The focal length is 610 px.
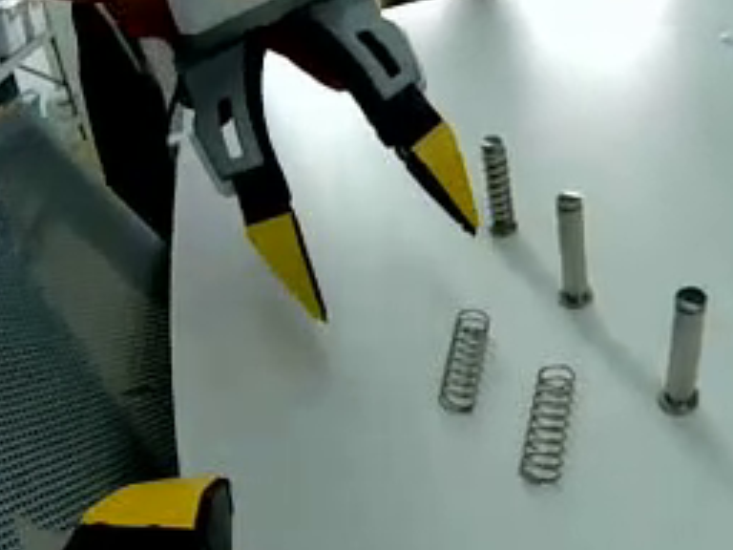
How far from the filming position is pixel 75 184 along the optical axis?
0.39 meters

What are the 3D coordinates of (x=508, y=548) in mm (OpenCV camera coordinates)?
(45, 100, 200)

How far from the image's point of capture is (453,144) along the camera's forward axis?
271 millimetres

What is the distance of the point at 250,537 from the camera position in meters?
0.23

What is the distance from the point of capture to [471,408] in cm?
25.6

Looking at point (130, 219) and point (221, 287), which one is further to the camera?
point (130, 219)

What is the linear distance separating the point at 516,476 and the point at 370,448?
63 mm

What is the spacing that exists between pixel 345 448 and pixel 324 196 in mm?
220

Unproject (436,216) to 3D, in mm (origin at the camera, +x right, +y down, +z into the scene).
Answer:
(44, -37, 379)

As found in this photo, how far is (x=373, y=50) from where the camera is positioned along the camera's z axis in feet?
0.85

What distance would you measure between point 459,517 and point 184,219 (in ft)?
1.07

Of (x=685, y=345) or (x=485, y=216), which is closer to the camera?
(x=685, y=345)

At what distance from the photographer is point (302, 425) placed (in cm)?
27.2

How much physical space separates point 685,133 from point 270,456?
14.08 inches

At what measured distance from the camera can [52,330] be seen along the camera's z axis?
313 millimetres

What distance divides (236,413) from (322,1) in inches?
7.64

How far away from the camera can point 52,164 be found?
14.73 inches

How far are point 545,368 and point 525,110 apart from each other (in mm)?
291

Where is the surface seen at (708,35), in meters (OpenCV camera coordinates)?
(0.365, -0.264, 0.550)

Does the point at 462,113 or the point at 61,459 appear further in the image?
the point at 462,113

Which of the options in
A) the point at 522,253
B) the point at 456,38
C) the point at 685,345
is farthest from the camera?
the point at 456,38

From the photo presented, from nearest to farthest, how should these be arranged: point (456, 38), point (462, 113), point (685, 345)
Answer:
1. point (685, 345)
2. point (462, 113)
3. point (456, 38)

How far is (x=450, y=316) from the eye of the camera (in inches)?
12.01
